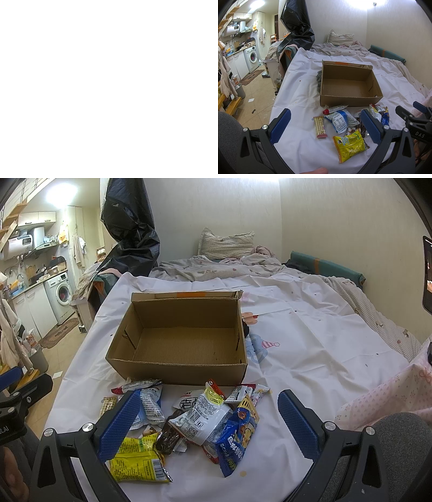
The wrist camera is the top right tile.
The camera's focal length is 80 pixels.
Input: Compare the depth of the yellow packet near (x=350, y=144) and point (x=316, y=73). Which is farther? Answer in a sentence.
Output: Of the pair the yellow packet near (x=350, y=144) and point (x=316, y=73), the one farther out is point (x=316, y=73).
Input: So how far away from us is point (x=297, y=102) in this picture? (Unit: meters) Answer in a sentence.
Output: The z-distance from the camera to point (x=297, y=102) is 0.378 m.
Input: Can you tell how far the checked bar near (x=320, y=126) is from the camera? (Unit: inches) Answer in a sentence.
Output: The checked bar near (x=320, y=126) sits 10.6 in from the camera.
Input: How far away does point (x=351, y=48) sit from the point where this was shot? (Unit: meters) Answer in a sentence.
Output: Relative to the camera, point (x=351, y=48) sits at a depth of 1.262 m.
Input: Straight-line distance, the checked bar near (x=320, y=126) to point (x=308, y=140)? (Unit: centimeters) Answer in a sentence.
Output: In the real scene, the checked bar near (x=320, y=126) and point (x=308, y=140) are separated by 6.8 cm, point to point.
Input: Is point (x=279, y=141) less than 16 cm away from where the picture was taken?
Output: no
